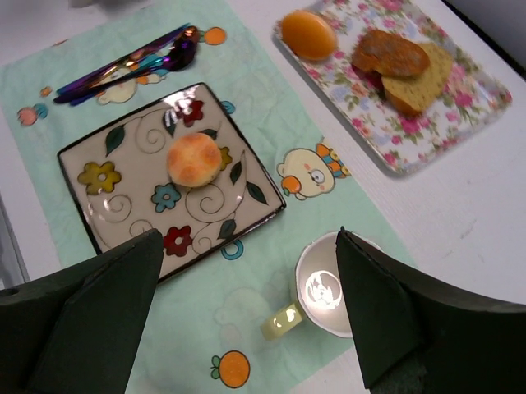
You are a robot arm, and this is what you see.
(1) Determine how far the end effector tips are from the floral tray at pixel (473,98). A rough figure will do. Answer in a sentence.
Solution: I estimate 450 mm.
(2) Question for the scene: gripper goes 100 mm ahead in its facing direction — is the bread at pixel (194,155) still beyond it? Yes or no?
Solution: yes
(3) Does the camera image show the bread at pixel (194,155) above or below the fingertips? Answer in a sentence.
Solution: The bread at pixel (194,155) appears above the fingertips in the camera image.
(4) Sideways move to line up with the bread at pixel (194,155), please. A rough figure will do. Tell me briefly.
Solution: Maybe 73 mm left.
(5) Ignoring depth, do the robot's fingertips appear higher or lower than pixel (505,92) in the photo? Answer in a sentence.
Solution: The robot's fingertips are lower in the photo.
